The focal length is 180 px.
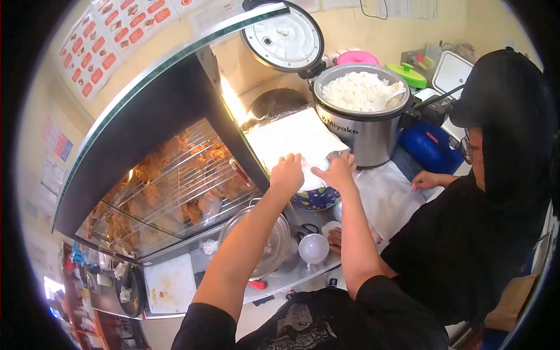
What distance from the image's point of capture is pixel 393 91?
0.551 m

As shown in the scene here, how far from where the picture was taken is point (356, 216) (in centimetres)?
38.9

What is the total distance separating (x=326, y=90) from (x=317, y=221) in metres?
0.522

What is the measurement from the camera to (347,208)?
0.409 metres

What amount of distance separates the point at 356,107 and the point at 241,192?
55.9 centimetres

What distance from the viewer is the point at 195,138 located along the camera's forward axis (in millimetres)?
453

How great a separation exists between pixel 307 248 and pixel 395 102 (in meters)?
0.615

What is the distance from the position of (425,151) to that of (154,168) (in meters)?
0.952

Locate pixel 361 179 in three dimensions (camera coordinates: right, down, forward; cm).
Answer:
(29.3, 1.9, 72.9)

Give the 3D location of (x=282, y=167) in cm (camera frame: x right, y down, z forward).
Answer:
(-2.8, -1.9, 44.7)

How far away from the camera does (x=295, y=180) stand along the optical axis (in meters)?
0.448

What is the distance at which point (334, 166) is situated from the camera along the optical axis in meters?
0.464

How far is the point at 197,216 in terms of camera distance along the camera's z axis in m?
0.563

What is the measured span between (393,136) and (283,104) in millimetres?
510

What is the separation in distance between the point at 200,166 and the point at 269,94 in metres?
0.475

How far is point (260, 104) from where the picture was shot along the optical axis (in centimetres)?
78.3

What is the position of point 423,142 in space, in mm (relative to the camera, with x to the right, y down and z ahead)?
(533, -134, 587)

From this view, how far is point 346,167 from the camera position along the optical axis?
466 millimetres
